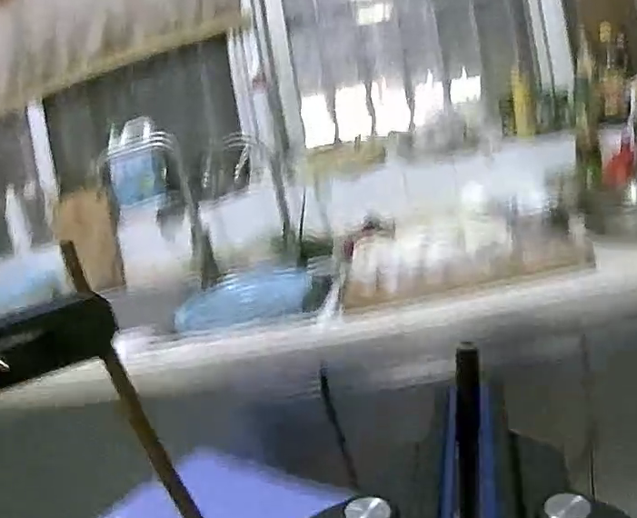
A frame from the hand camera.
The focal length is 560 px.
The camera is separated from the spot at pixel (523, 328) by 72 centimetres.
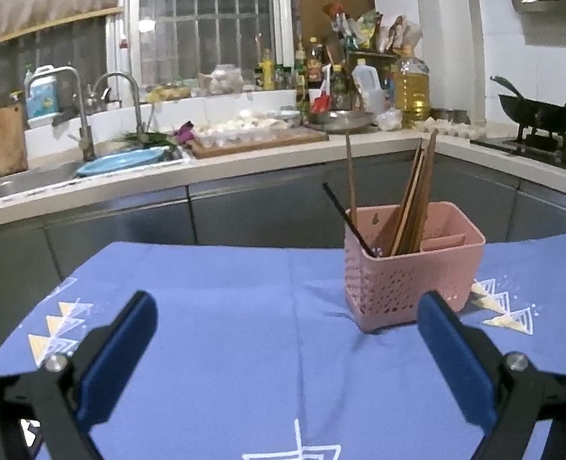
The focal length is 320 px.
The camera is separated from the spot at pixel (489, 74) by 105 centimetres.
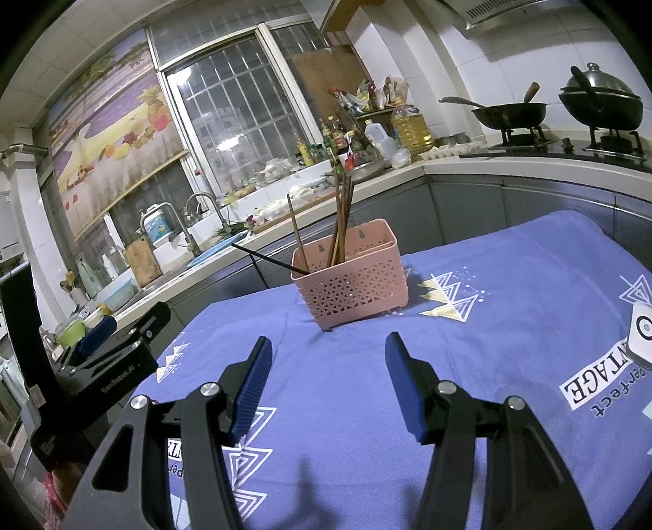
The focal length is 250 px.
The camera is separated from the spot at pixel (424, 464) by 17 centimetres.
